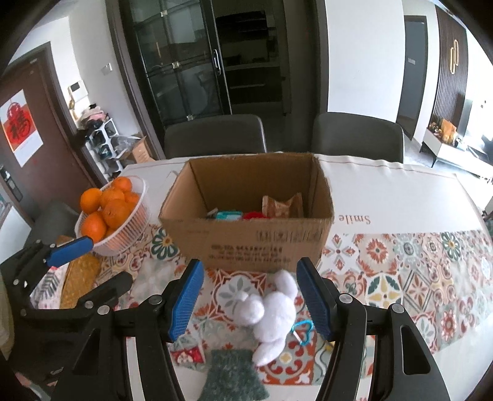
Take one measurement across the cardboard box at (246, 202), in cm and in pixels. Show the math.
Real size ≈ 20.0 cm
Edge pixels: (246, 155), (246, 270)
Apparent size = 270 - 155 = 115 px
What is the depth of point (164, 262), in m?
0.37
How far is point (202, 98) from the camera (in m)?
1.30
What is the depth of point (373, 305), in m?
0.26
